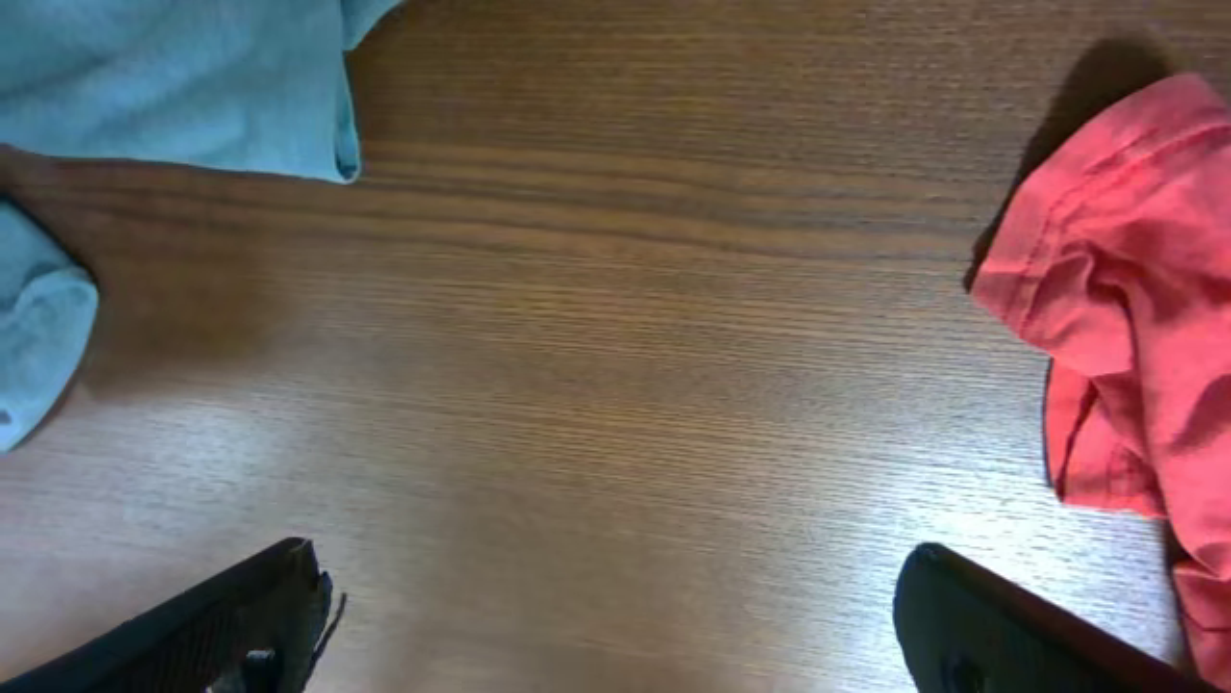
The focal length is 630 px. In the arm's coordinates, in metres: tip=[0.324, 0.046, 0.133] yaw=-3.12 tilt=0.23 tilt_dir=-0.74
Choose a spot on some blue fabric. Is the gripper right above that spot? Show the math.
Blue fabric: at (195, 83)
Where the gripper would land: (678, 338)
Gap right in the picture: about -0.173 m
Gap up in the picture: about 0.090 m
Picture right, in the arm's axes = (cos(yaw), sin(yaw)) = (cos(-3.12), sin(-3.12)) = (-1.000, -0.022)
Picture up, in the arm's axes = (-sin(yaw), cos(yaw)) = (0.022, -1.000)
Move = gap right * picture right + gap up * picture up = -0.173 * (-1.000, -0.022) + 0.090 * (0.022, -1.000) = (0.175, -0.086) m
New position = tip + move = (0.324, 0.046) + (0.175, -0.086) = (0.499, -0.040) m
Length of the move = sqrt(0.175^2 + (-0.086)^2) = 0.195 m
Lined up (within 0.02 m)? 0.195 >= 0.02, so no
